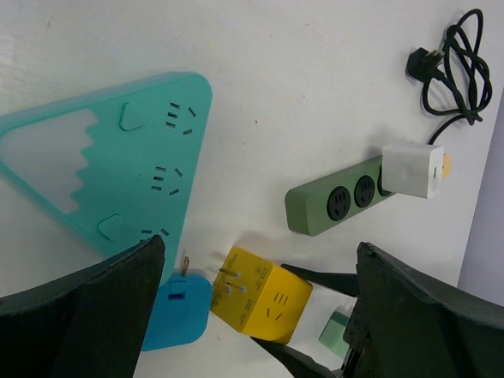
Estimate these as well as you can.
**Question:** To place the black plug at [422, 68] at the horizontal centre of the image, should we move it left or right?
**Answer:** left

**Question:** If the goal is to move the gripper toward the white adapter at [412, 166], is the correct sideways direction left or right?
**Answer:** right

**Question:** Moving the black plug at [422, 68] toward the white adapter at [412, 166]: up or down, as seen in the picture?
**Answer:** down

